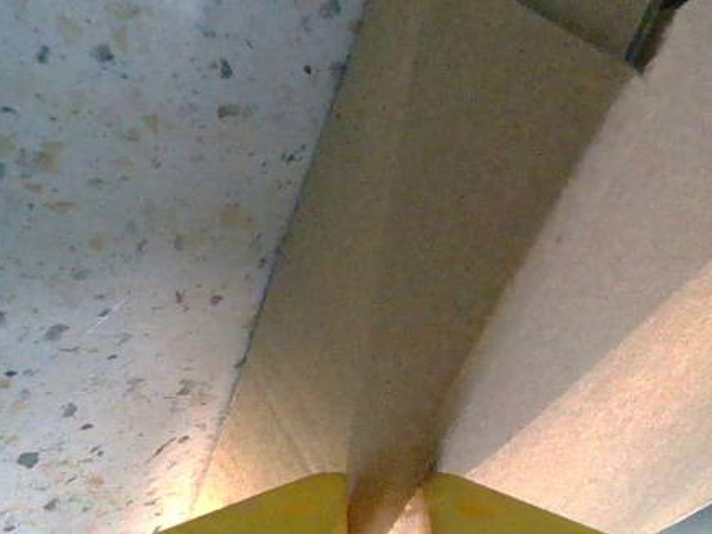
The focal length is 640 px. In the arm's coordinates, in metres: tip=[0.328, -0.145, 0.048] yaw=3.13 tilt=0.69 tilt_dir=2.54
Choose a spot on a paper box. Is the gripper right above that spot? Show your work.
Paper box: at (588, 250)
Spot straight below the gripper: (341, 449)
Gap right in the picture ≈ 0.036 m
Gap up in the picture ≈ 0.031 m
Picture right, in the arm's axes = (cos(yaw), sin(yaw)) = (cos(3.13), sin(3.13)) = (-1.000, 0.012)
Picture up, in the arm's axes = (-sin(yaw), cos(yaw)) = (-0.012, -1.000)
Move = gap right · picture right + gap up · picture up = 0.036 · (-1.000, 0.012) + 0.031 · (-0.012, -1.000) = (-0.036, -0.031) m
New position = tip + move = (0.328, -0.145) + (-0.036, -0.031) = (0.292, -0.176) m
Length of the move = √((-0.036)² + (-0.031)²) = 0.048 m
Lined up (within 0.02 m)? 0.048 ≥ 0.02, so no
